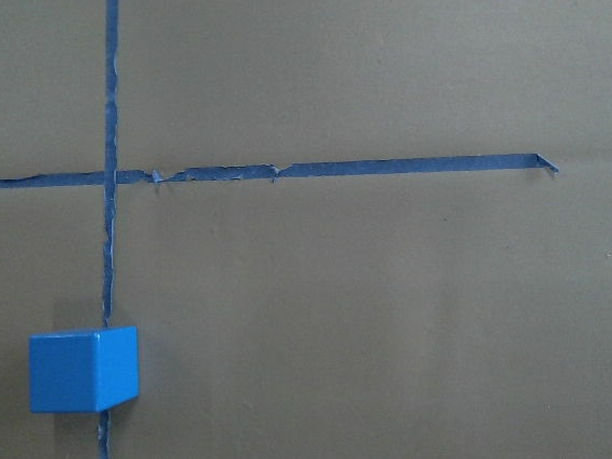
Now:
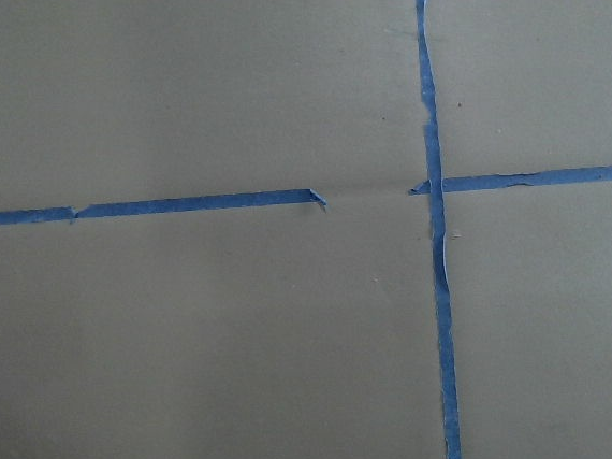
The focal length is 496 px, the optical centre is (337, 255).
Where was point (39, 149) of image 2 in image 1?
[239, 104]
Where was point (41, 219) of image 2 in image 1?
[240, 177]
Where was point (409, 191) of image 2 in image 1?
out of view
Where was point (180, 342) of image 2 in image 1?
[389, 312]
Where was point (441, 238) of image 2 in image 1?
out of view
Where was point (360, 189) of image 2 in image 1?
[594, 156]
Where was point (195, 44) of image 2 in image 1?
out of view
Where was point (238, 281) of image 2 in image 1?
[454, 250]
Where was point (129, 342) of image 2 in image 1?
[333, 309]
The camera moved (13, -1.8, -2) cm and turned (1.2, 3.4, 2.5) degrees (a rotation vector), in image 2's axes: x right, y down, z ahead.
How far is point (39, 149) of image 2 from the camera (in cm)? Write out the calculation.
Same point in image 1: (239, 104)
Lens distortion: small
Corrected for the turn = (239, 104) rotated by (-1.2, -3.4, -2.5) degrees = (202, 118)
Parallax in x = 202 - 39 = 163 px
Pixels from centre = 202 - 337 = -135 px
Depth = (focal length · move right - pixels from centre · move ahead) / parallax = (496 · 13 - (-135) · (-2)) / 163 = (6448 - 270) / 163 = 6178 / 163 = 37.9 cm
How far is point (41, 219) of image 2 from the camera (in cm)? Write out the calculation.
Same point in image 1: (240, 177)
Lens distortion: small
Corrected for the turn = (240, 177) rotated by (-1.2, -3.4, -2.5) degrees = (206, 192)
Parallax in x = 206 - 41 = 165 px
Pixels from centre = 206 - 337 = -131 px
Depth = (focal length · move right - pixels from centre · move ahead) / parallax = (496 · 13 - (-131) · (-2)) / 165 = (6448 - 262) / 165 = 6186 / 165 = 37.5 cm
